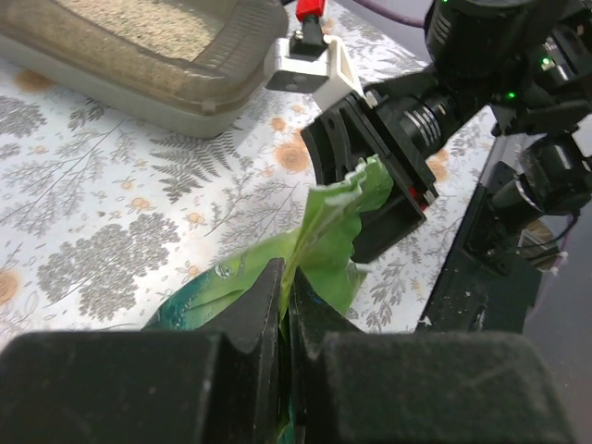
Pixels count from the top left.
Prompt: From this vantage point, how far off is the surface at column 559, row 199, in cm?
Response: 41.3

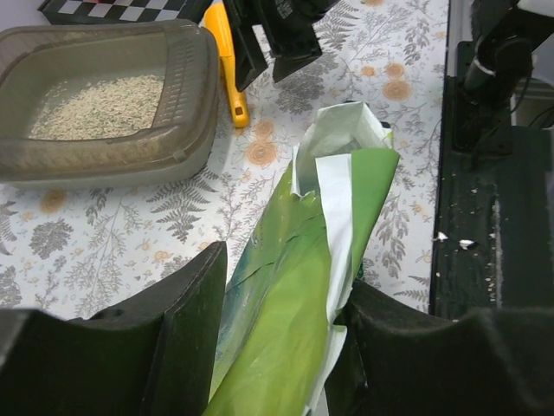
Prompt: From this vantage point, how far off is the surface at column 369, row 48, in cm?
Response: 54.2

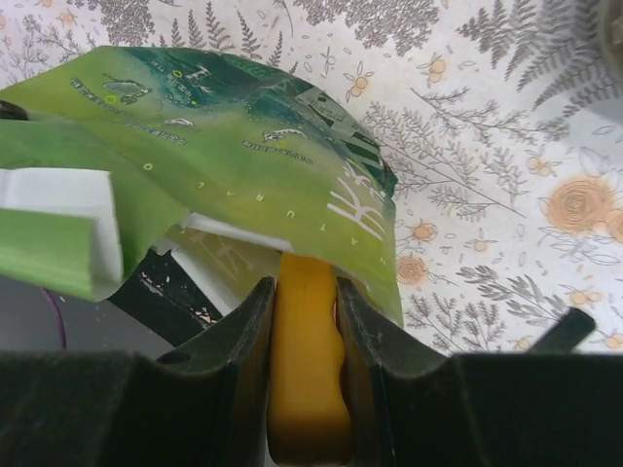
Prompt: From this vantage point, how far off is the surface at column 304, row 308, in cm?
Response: 12.1

